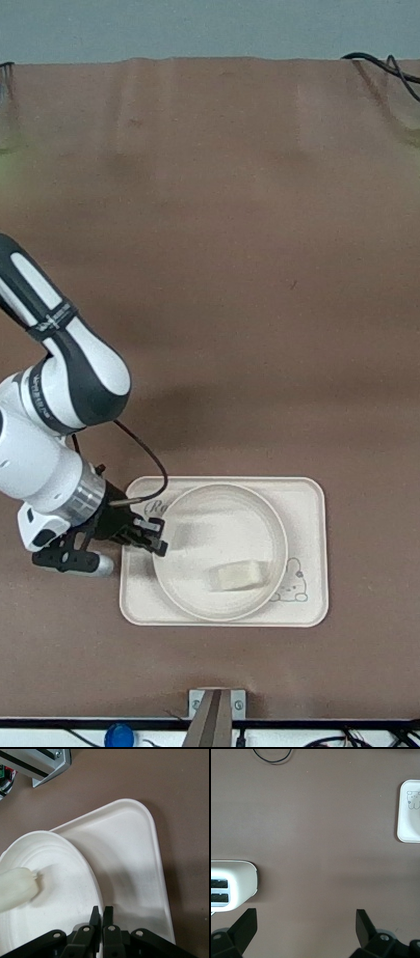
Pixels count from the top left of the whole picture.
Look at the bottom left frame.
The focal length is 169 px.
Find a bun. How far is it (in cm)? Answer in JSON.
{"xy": [4, 890], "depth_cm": 19.2}
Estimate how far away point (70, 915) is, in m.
0.194
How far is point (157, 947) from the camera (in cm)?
9.5
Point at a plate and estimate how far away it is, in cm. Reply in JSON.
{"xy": [56, 923], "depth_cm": 20.5}
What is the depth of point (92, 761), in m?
0.203
